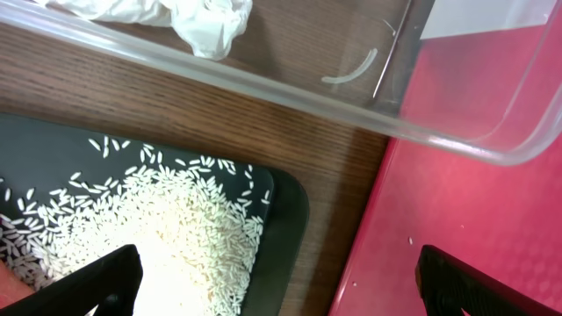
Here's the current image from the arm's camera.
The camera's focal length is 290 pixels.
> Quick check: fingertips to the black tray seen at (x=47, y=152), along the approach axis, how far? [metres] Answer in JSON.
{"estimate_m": 0.062}
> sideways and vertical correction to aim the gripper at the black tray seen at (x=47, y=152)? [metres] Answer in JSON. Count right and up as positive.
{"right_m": -0.121, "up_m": 0.010}
